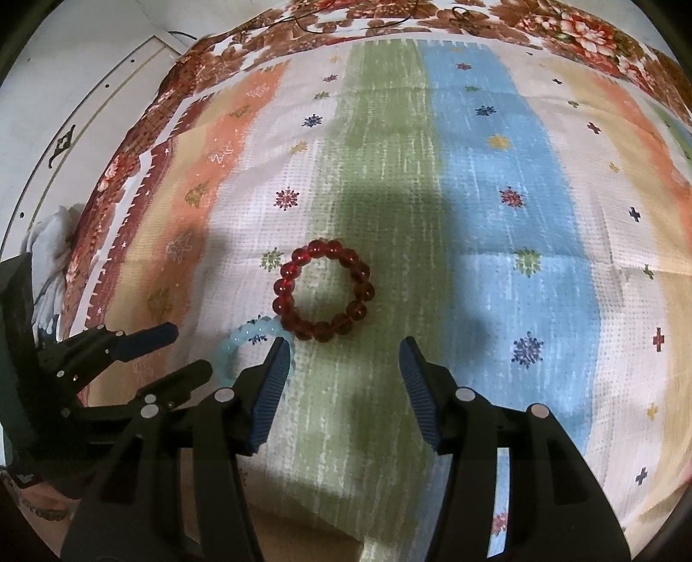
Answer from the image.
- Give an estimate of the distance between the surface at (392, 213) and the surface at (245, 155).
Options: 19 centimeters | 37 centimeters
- 19 centimeters
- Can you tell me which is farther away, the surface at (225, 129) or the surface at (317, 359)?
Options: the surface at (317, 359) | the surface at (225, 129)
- the surface at (225, 129)
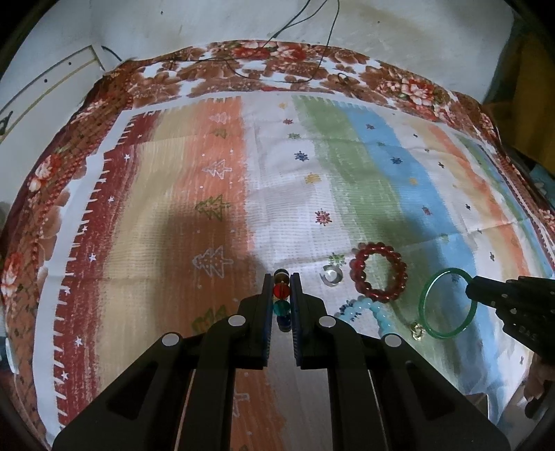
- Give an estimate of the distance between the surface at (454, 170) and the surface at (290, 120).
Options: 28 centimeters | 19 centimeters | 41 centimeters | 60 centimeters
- 41 centimeters
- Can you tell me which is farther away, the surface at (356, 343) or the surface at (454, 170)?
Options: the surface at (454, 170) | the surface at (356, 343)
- the surface at (454, 170)
